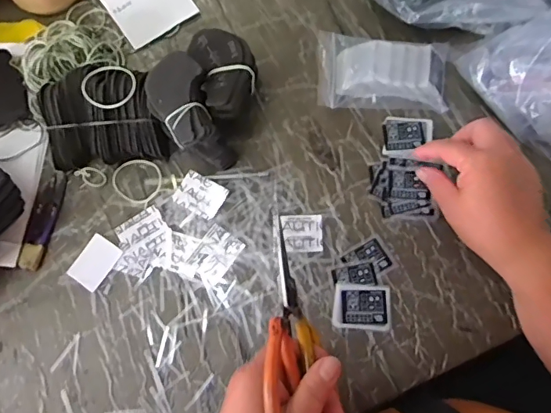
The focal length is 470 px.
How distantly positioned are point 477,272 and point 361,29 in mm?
296

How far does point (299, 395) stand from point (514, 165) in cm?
25.4

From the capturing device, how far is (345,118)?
504mm

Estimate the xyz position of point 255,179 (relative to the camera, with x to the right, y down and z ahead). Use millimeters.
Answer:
(-20, -28, 485)

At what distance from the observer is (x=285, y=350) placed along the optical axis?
33.5 cm

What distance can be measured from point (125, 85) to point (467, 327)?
0.394 metres

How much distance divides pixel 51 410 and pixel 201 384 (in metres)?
0.135

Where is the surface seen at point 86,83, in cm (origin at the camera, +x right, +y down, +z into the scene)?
(-18.8, -12.2, 47.0)

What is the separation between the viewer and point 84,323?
44.6cm

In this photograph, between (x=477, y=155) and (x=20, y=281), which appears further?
(x=20, y=281)

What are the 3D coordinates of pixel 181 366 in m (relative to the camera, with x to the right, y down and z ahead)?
(-0.085, 0.145, 0.427)

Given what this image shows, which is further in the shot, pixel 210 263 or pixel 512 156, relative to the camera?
pixel 210 263

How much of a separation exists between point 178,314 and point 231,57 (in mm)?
253

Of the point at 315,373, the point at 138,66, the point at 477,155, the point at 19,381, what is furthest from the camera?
the point at 138,66

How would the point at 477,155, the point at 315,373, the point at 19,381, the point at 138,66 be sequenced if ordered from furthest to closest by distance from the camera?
the point at 138,66, the point at 19,381, the point at 477,155, the point at 315,373

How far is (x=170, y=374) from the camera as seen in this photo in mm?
425

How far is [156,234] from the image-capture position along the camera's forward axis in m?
0.470

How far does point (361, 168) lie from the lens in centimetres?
48.4

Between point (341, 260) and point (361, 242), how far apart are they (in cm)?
2.6

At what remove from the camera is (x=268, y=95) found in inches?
20.40

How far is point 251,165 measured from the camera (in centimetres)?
49.3

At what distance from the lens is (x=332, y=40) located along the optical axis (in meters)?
0.520

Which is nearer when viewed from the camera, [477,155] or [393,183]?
[477,155]
